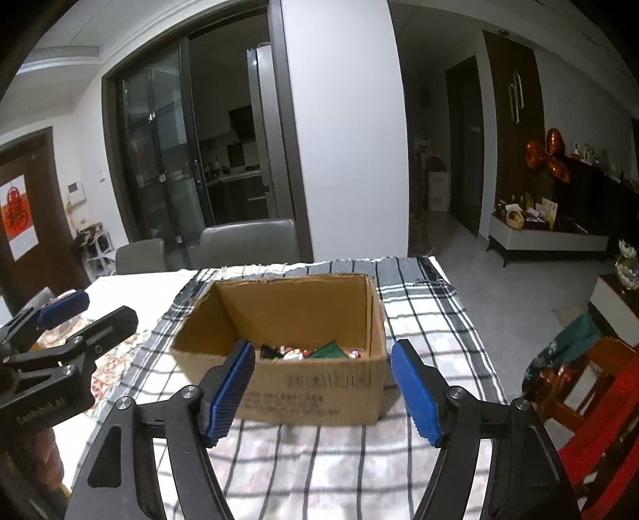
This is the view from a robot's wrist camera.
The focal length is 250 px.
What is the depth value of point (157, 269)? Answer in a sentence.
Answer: Point (157, 269) sits 0.79 metres from the camera.
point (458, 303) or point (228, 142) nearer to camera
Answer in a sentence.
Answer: Comparing how far point (458, 303) and point (228, 142) are from the camera, the nearer is point (458, 303).
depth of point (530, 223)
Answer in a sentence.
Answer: By my estimate, point (530, 223) is 1.57 metres from the camera.
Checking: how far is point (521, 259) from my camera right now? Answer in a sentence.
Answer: The estimated depth of point (521, 259) from the camera is 1.88 metres.
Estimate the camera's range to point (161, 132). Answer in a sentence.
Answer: The image puts point (161, 132) at a depth of 1.25 metres.
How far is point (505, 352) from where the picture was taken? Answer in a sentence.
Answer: In camera coordinates, point (505, 352) has a depth of 1.10 metres.
